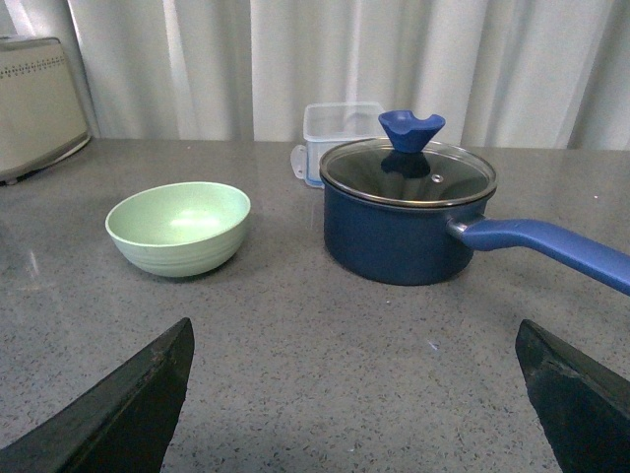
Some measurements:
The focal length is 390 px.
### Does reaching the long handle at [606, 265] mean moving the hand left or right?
right

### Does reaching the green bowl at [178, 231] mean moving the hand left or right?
left

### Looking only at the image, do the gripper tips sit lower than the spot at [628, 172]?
yes

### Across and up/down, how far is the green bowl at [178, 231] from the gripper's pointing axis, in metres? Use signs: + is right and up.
(-0.160, -0.137)

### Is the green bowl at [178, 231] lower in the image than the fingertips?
no

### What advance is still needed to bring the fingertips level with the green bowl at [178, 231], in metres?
0.303

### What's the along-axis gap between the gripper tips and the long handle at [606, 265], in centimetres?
12.0

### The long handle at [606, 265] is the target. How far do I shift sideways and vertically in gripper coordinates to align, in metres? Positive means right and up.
(0.167, -0.060)

